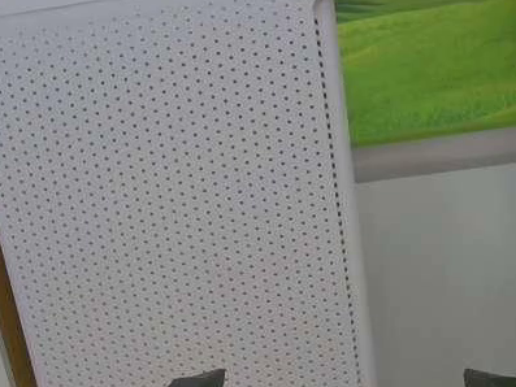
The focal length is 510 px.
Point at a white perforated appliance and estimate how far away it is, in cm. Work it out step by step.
Position in the image: (156, 112)
Edge pixels: (12, 284), (357, 228)
Apparent size = sqrt((357 - 12)^2 + (284 - 228)^2) = 350 px
Actual size ≈ 54.2 cm
Depth = focal length * actual size / apparent size = 510 * 54.2 / 350 = 79.0 cm
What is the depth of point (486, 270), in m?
1.277
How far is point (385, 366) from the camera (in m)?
1.341
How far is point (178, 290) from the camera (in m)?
0.780
